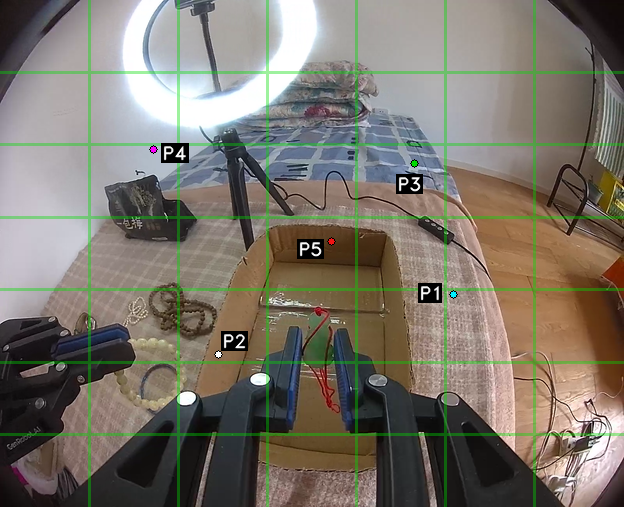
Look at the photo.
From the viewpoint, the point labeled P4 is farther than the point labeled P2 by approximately 464 millimetres.
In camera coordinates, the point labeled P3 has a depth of 632 millimetres.
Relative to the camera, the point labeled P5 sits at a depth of 313 millimetres.
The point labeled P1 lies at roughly 285 millimetres from the camera.
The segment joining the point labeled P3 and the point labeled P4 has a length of 926 millimetres.
